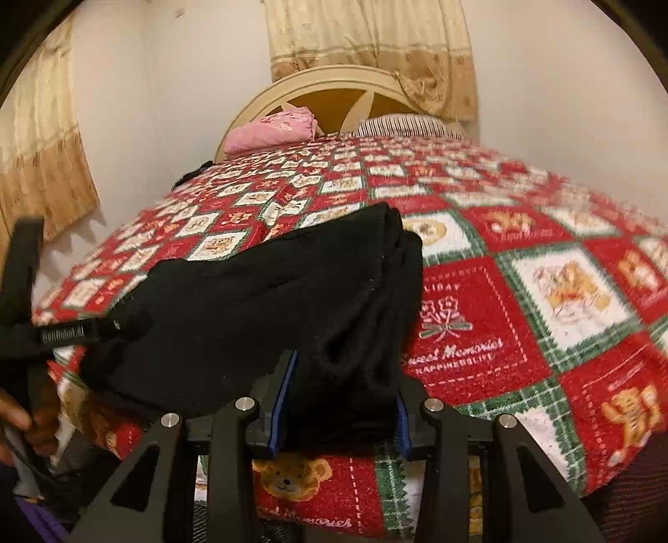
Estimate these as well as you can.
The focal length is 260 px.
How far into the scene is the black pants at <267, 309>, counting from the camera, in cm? It's roughly 13.7 cm from the lens.
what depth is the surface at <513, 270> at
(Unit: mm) Roughly 137 mm from the viewpoint.
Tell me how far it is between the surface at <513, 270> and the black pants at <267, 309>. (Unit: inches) They're about 6.0 in apart.
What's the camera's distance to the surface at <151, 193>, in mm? Around 1542 mm.
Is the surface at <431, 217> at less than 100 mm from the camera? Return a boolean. false
